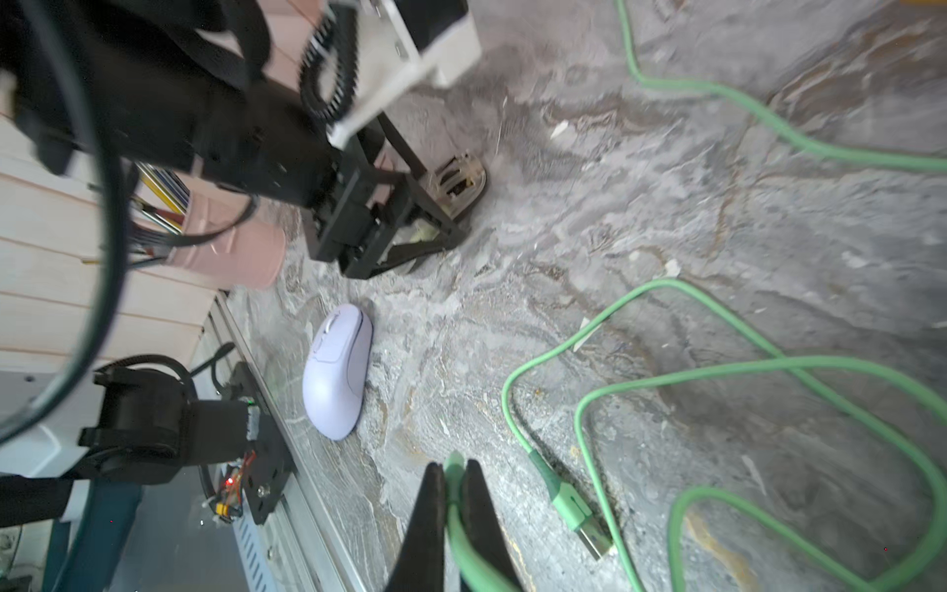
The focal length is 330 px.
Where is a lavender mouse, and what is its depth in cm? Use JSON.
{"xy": [336, 374], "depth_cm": 27.4}
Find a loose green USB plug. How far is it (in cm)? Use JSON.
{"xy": [578, 513], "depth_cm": 16.2}
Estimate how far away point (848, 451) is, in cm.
12.1
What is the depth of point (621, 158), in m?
0.198
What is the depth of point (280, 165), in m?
0.169
